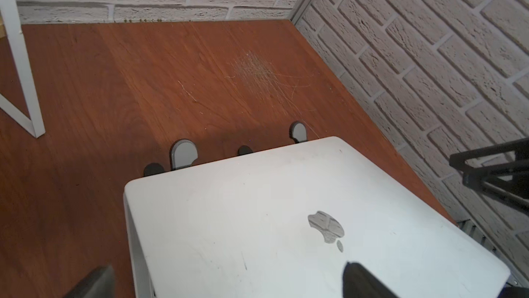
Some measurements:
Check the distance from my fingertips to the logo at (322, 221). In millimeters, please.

approx 160 mm

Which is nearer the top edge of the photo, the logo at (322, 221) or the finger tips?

the logo at (322, 221)

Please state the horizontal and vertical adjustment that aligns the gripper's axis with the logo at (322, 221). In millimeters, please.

right by 85 mm / down by 83 mm

